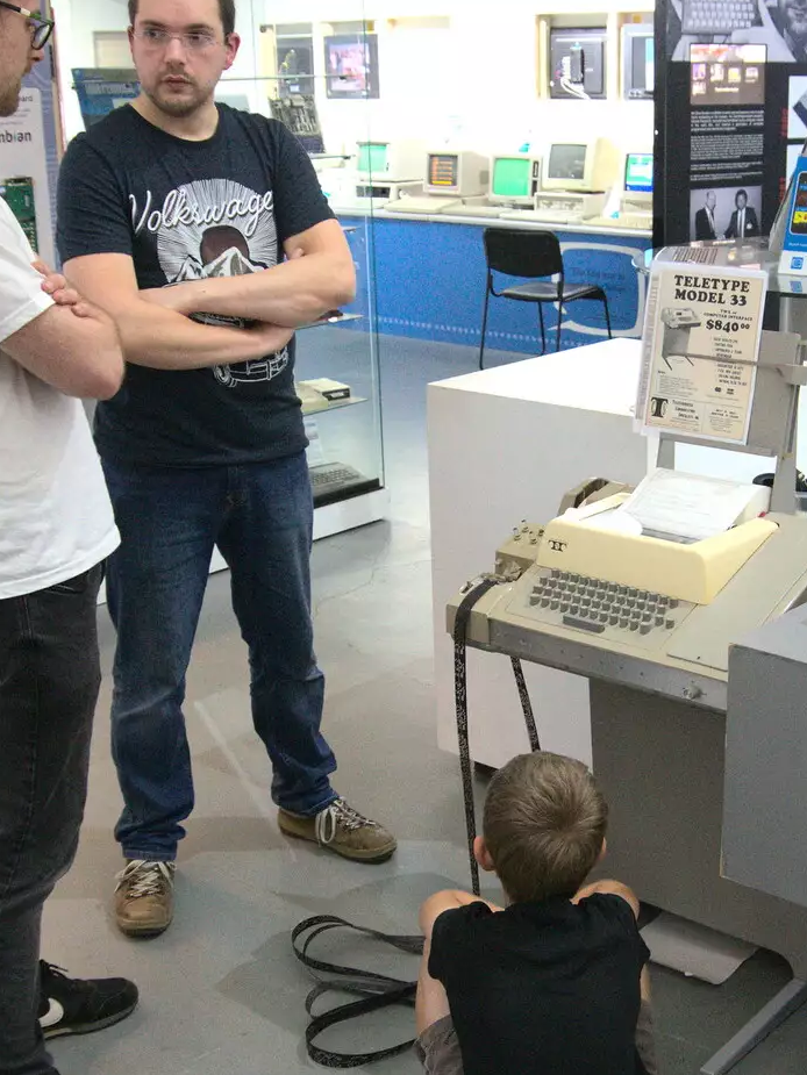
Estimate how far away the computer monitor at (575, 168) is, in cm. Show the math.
Edges: (545, 165), (617, 165)
Real size ≈ 41.9 cm
Size in the image = 617 - 545 = 72 px
Focal length ≈ 1460 px
Distance from the camera = focal length × real size / size in the image = 1460 × 41.9 / 72 = 849.6 cm
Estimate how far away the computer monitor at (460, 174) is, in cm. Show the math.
Edges: (425, 174), (488, 174)
Real size ≈ 38.1 cm
Size in the image = 488 - 425 = 63 px
Distance from the camera = focal length × real size / size in the image = 1460 × 38.1 / 63 = 883.0 cm
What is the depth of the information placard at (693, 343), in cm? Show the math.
Edges: (709, 265), (690, 438)
Real size ≈ 28.8 cm
Size in the image = √((709 - 690)² + (438 - 265)²) = 174 px
Distance from the camera = focal length × real size / size in the image = 1460 × 28.8 / 174 = 241.7 cm
